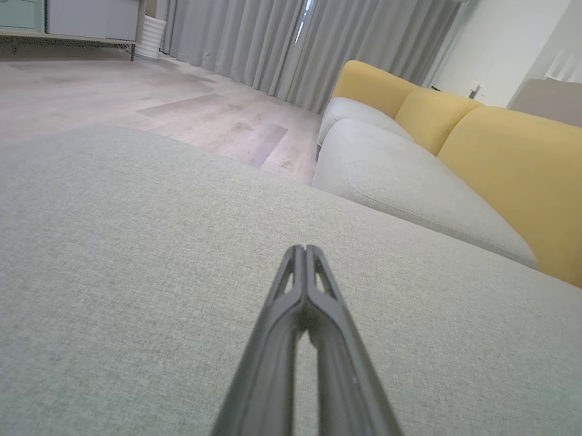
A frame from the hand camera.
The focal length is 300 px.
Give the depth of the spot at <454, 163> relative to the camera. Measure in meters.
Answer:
1.376 m
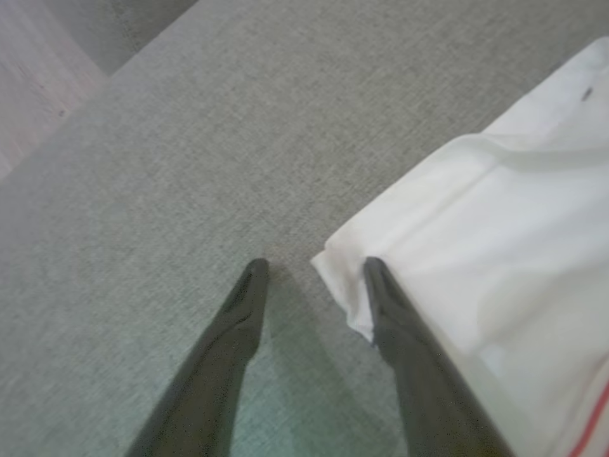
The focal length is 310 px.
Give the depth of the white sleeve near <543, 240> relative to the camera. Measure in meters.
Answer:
0.098 m
